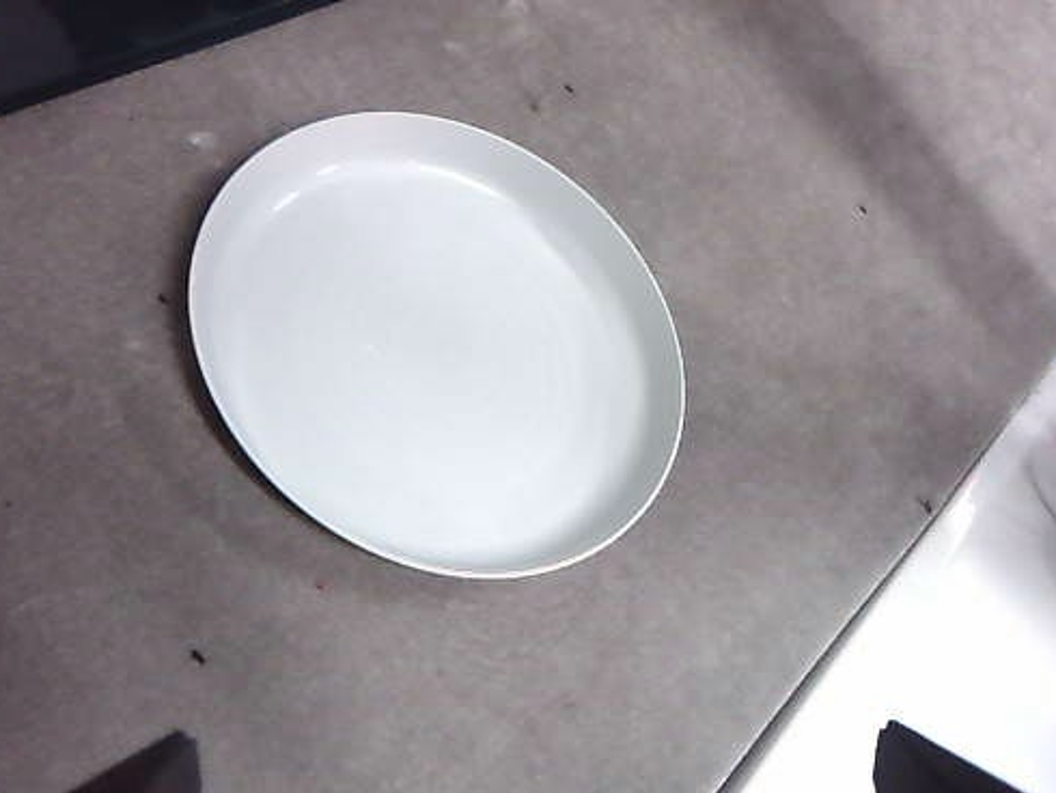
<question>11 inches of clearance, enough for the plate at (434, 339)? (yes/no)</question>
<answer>Yes.</answer>
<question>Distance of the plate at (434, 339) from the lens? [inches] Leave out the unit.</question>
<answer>14.3</answer>
